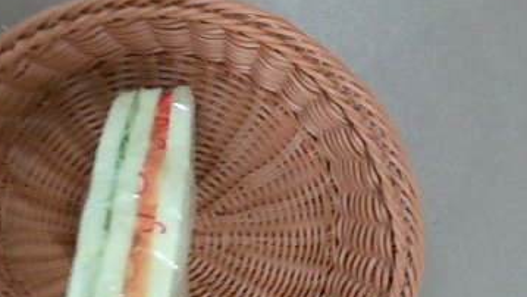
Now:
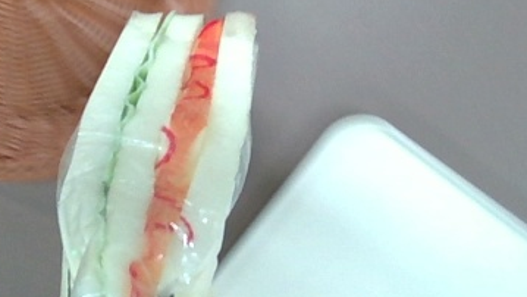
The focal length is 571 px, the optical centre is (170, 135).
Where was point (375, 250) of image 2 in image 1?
out of view
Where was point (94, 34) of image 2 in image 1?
out of view
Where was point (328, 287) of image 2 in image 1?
out of view
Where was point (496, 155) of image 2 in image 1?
out of view
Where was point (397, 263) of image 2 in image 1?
out of view
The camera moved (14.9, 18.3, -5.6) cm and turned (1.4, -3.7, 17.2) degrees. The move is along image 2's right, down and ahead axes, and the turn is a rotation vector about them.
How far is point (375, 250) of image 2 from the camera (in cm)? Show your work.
Match in image 1: out of view, so can't triangulate
Estimated depth ~ 45.1 cm
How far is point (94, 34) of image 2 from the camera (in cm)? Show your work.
Match in image 1: out of view, so can't triangulate
Estimated depth ~ 42.2 cm
